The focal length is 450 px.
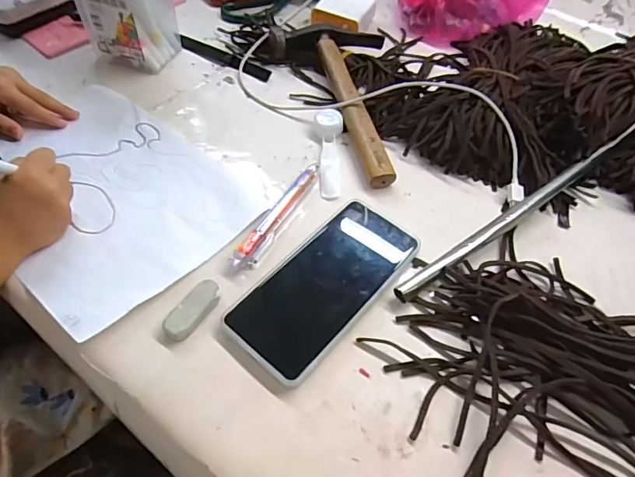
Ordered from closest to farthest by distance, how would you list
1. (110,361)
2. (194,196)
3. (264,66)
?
(110,361)
(194,196)
(264,66)

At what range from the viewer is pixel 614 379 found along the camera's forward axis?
321 millimetres

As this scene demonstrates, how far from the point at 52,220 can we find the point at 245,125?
0.208 meters

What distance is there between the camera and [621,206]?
43.2 centimetres

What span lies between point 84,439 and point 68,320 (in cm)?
22.7

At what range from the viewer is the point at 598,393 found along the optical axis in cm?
31.0

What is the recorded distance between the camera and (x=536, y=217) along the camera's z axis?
41.7 cm

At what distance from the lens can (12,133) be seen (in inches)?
17.41

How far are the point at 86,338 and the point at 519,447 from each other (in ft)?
0.991

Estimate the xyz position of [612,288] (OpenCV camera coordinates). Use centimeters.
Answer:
(24.4, 4.1, 37.5)

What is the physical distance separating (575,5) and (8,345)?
803mm

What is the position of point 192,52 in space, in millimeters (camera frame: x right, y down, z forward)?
(-151, -225, 551)

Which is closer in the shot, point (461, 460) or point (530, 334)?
point (461, 460)

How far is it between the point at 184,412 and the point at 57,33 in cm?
50.1

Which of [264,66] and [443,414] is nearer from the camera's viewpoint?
[443,414]

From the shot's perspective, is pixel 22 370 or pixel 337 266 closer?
pixel 337 266

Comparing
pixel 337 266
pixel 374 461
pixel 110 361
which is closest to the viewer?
pixel 374 461

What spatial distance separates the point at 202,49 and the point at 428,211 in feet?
1.128

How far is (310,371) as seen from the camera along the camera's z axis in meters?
0.320

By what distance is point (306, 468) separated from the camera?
282 millimetres

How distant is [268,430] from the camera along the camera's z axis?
0.297 metres

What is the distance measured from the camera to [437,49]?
58.5 centimetres

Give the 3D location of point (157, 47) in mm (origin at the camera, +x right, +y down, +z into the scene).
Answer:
(-183, -218, 519)
